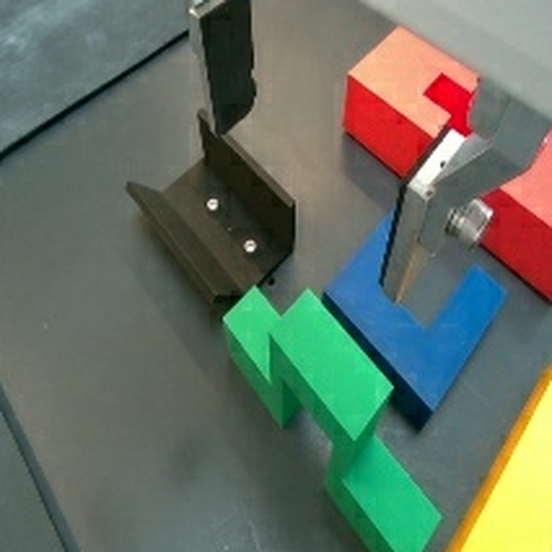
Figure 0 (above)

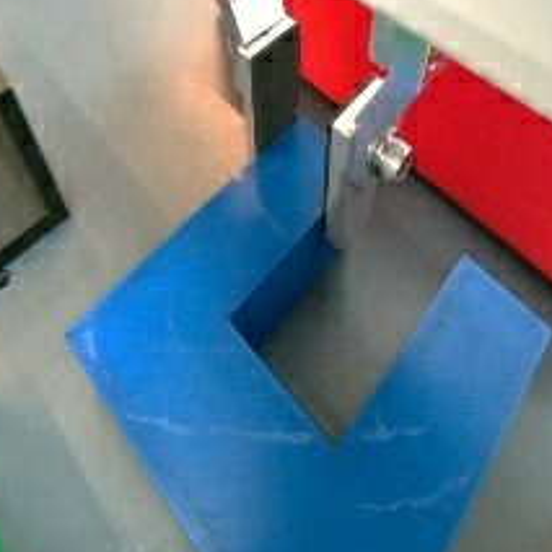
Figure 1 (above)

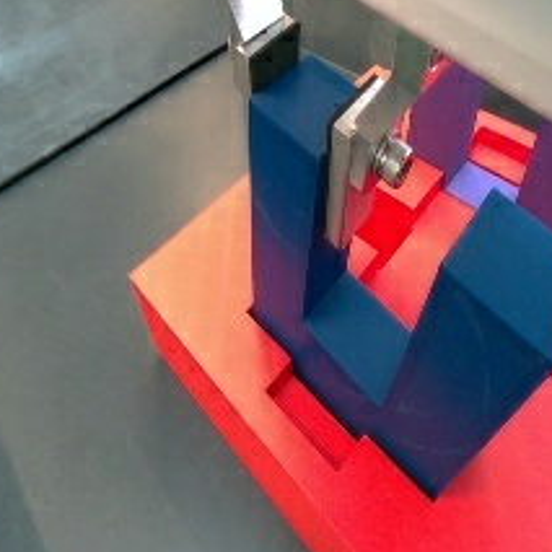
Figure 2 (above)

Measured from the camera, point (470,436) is one hundred twenty-one millimetres away.
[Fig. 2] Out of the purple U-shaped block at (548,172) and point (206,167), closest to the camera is the purple U-shaped block at (548,172).
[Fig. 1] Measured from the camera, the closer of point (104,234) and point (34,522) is point (34,522).
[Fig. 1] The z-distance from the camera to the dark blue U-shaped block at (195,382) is one hundred nine millimetres.
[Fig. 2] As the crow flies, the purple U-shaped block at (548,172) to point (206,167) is two hundred fifty-eight millimetres.
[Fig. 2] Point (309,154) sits one hundred twenty-three millimetres from the camera.
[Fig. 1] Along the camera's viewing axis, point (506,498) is one hundred twenty-five millimetres out.
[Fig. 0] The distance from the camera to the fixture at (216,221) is three hundred sixty-five millimetres.
